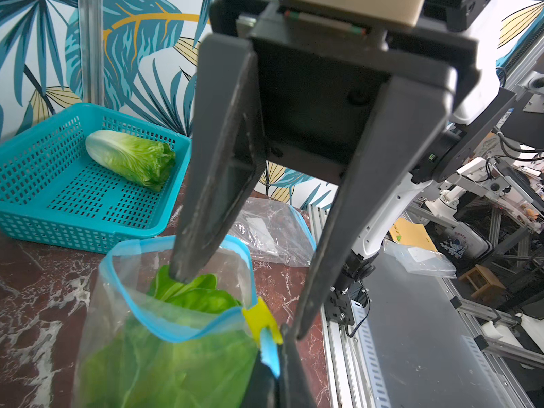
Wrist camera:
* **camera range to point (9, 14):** 42.9 cm
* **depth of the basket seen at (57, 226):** 34.7 cm
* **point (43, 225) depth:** 34.7 cm
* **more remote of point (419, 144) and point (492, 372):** Point (492, 372)
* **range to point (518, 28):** 54.3 cm
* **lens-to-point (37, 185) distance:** 43.0 cm
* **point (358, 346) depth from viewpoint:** 48.6 cm
